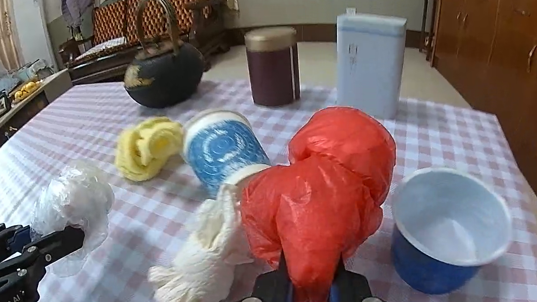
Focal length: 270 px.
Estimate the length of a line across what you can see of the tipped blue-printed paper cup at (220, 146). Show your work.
Physical size: about 6.0 cm
Opposite edges: (188, 164), (252, 129)
Apparent size = sqrt((252 - 188)^2 + (164 - 129)^2) = 73 px
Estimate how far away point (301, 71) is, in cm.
170.2
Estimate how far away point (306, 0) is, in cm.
201.7
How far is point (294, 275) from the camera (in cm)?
8.5
